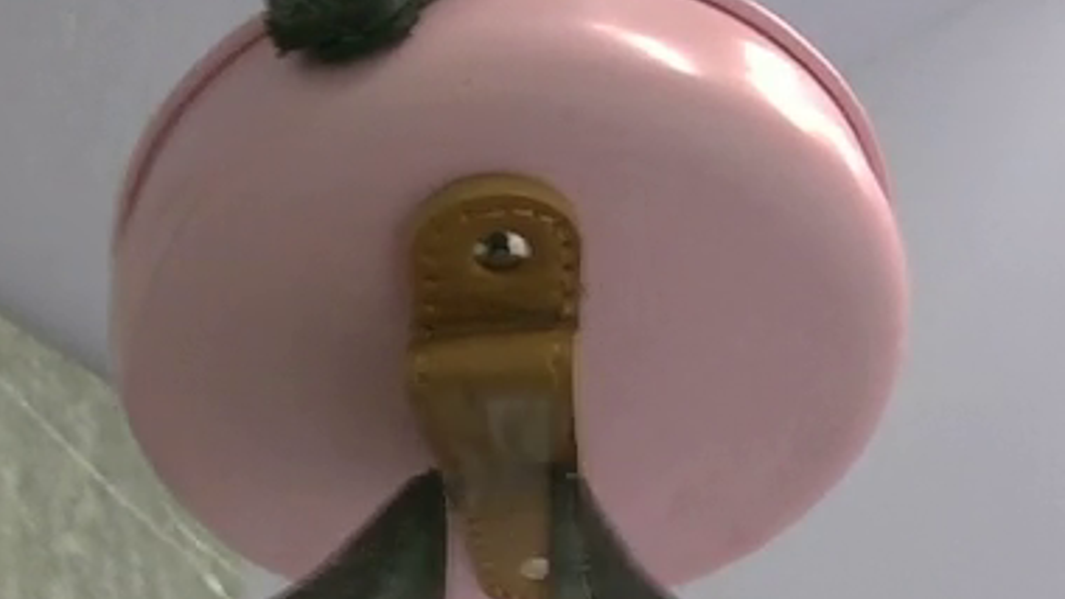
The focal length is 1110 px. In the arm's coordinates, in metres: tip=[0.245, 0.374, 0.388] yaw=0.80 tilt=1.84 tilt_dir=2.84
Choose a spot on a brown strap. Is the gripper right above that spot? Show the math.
Brown strap: at (494, 239)
Where the gripper would land: (491, 502)
Gap right in the picture ~ -0.033 m
Gap up in the picture ~ -0.014 m, ignoring height (the point only appears above the landing spot because of the viewpoint)
Picture right, in the arm's axes = (cos(yaw), sin(yaw)) = (cos(0.80), sin(0.80)) = (0.697, 0.717)
Picture up, in the arm's axes = (-sin(yaw), cos(yaw)) = (-0.717, 0.697)
Move = gap right * picture right + gap up * picture up = -0.033 * (0.697, 0.717) + (-0.014) * (-0.717, 0.697) = (-0.013, -0.033) m
Goal = tip + move = (0.245, 0.374) + (-0.013, -0.033) = (0.232, 0.341) m
Distance to move = sqrt((-0.013)**2 + (-0.033)**2) = 0.035 m
Lined up (within 0.02 m)? 0.035 >= 0.02, so no
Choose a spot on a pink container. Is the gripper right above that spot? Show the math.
Pink container: at (707, 146)
Where the gripper would land: (491, 502)
Gap right in the picture ~ -0.030 m, ignoring height (the point only appears right of the landing spot because of the viewpoint)
Gap up in the picture ~ -0.012 m, ignoring height (the point only appears above the landing spot because of the viewpoint)
Picture right, in the arm's axes = (cos(yaw), sin(yaw)) = (cos(0.80), sin(0.80)) = (0.697, 0.717)
Picture up, in the arm's axes = (-sin(yaw), cos(yaw)) = (-0.717, 0.697)
Move = gap right * picture right + gap up * picture up = -0.030 * (0.697, 0.717) + (-0.012) * (-0.717, 0.697) = (-0.012, -0.030) m
Goal = tip + move = (0.245, 0.374) + (-0.012, -0.030) = (0.233, 0.344) m
Distance to move = sqrt((-0.012)**2 + (-0.030)**2) = 0.032 m
Lined up (within 0.02 m)? 0.032 >= 0.02, so no
